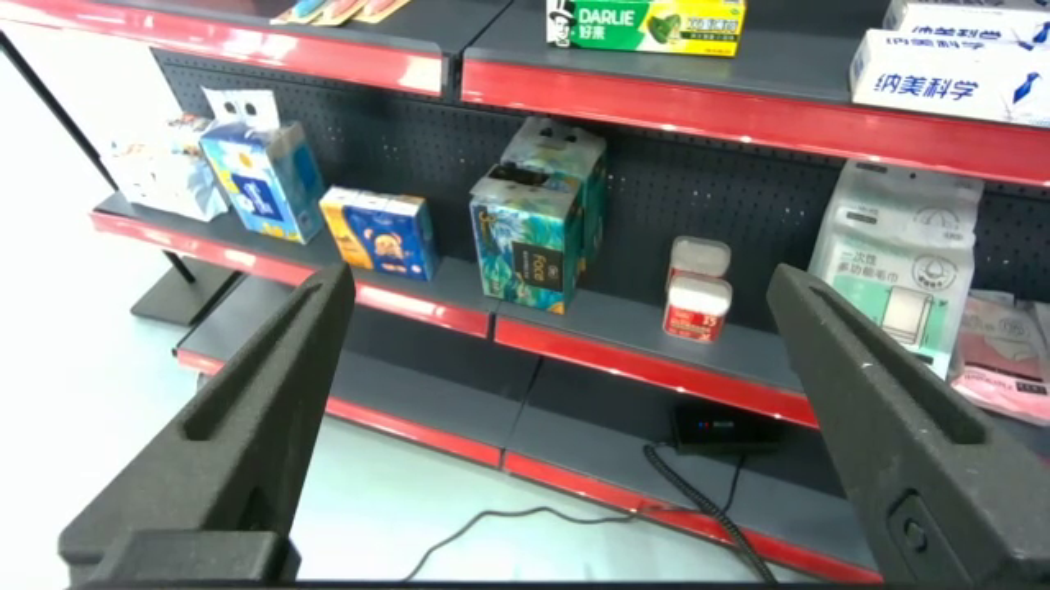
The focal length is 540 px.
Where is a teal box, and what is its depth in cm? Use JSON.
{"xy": [264, 164], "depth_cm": 80.4}
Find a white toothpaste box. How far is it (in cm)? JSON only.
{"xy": [972, 79], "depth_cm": 41.2}
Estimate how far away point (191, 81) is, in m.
1.049
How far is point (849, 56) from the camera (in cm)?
50.3
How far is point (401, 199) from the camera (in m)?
0.790
